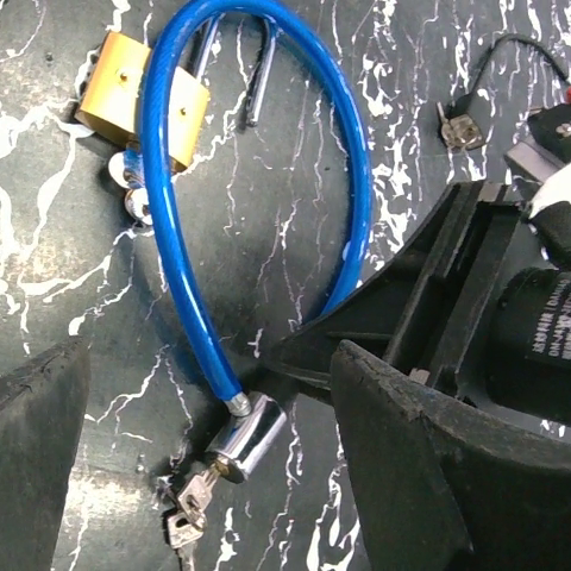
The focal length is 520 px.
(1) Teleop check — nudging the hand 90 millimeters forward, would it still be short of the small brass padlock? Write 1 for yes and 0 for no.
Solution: 1
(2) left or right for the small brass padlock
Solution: For the small brass padlock, it's left.
